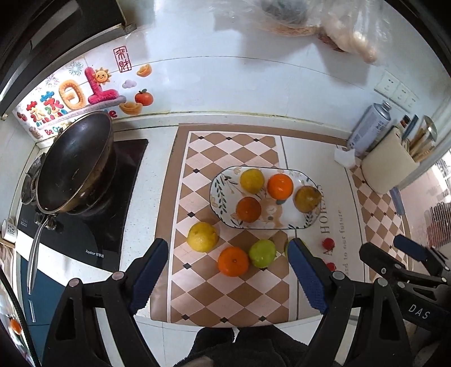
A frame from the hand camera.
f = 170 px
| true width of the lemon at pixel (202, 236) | 5.9 cm |
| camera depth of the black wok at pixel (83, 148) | 38.1 cm |
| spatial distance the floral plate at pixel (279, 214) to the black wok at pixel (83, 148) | 59.4 cm |
